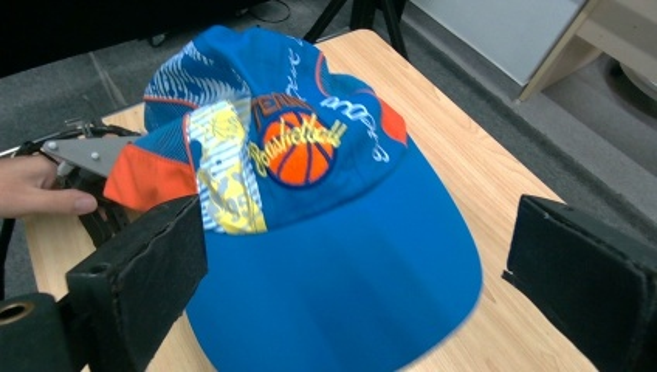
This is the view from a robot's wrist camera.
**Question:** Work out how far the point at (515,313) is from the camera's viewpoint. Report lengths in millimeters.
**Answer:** Approximately 372 mm

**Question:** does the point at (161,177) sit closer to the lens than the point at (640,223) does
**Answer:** Yes

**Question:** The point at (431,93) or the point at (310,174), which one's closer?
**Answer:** The point at (310,174)

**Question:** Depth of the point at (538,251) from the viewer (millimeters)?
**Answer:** Approximately 79 mm

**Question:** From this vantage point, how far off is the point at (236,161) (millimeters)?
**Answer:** Approximately 160 mm

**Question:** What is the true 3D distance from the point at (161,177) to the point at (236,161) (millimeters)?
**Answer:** Approximately 55 mm

